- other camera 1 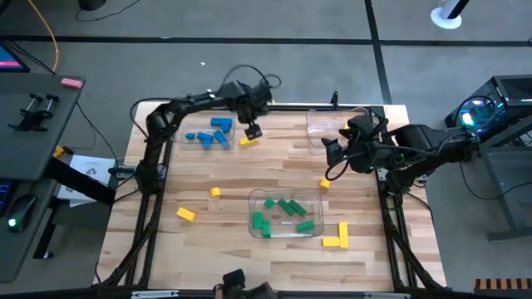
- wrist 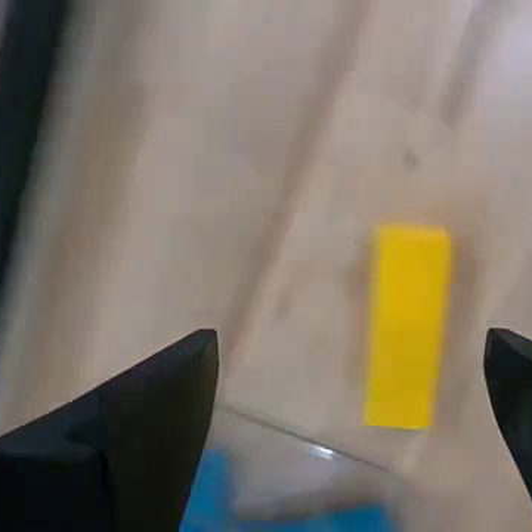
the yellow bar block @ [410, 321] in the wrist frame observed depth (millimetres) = 172
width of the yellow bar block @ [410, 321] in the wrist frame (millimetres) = 28
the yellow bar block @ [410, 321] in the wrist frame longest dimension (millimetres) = 78
